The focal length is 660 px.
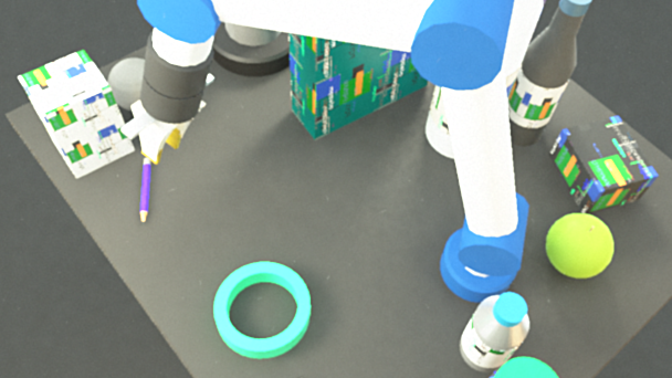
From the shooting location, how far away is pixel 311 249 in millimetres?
771

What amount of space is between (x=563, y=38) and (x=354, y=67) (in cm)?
23.9

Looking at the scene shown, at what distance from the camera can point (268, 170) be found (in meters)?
0.83

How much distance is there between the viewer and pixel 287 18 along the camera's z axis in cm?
50.1

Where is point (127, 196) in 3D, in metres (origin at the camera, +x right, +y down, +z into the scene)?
(-0.247, 0.009, 0.802)

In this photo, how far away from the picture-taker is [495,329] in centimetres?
62.5

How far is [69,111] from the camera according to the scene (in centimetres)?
72.8

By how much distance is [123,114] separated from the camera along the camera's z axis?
0.87m

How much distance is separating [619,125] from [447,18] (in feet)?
1.57

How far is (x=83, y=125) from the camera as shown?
75.5 centimetres

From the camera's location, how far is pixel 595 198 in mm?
772

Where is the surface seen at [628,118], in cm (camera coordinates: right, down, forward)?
(81.4, -19.5, 179.2)

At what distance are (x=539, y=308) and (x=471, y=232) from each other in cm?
15.3

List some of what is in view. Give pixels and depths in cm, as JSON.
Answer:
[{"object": "box", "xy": [601, 165], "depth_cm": 77.9}, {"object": "bottle", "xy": [494, 332], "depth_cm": 62.6}]
